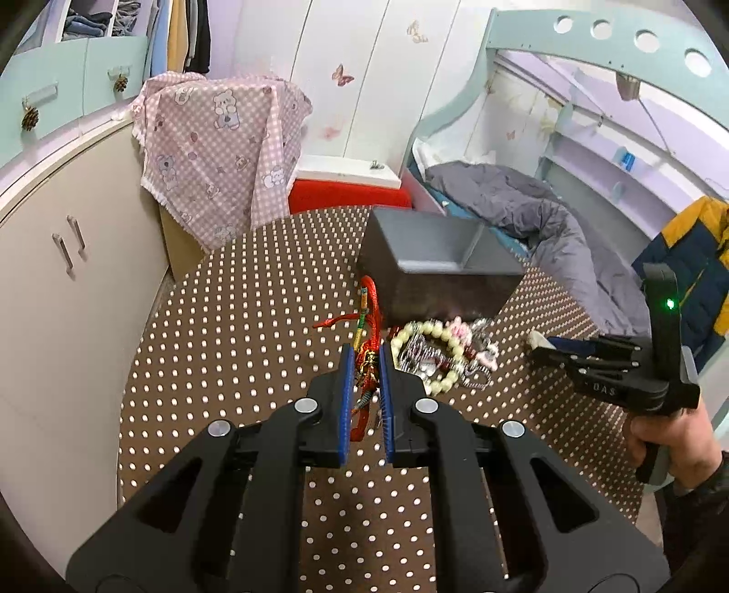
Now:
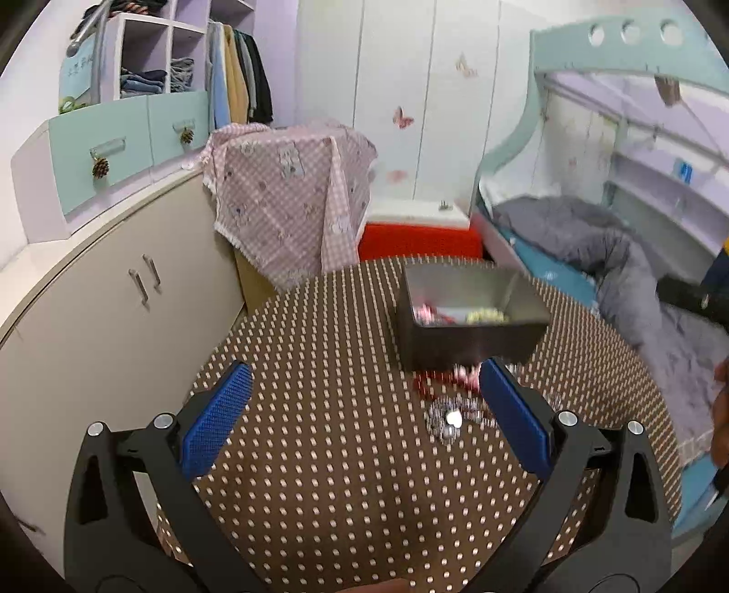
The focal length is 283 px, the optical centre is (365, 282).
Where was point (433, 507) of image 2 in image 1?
hidden
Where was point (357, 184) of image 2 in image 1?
[290, 139]
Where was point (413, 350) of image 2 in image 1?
[387, 300]
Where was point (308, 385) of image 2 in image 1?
[273, 347]
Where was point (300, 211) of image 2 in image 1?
[231, 163]
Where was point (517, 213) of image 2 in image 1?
[451, 177]
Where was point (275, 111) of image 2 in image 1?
[212, 62]
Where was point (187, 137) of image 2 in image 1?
[121, 84]
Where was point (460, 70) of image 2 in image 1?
[411, 34]
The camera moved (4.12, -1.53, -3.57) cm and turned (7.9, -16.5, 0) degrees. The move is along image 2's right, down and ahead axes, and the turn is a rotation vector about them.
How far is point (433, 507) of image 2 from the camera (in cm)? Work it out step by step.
Match in image 1: hidden, so can't triangulate
Estimated depth ≈ 14.9 cm
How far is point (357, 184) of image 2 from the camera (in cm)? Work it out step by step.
Match in image 1: (290, 139)
Lens distortion: too large to triangulate
Estimated depth ≈ 127.8 cm
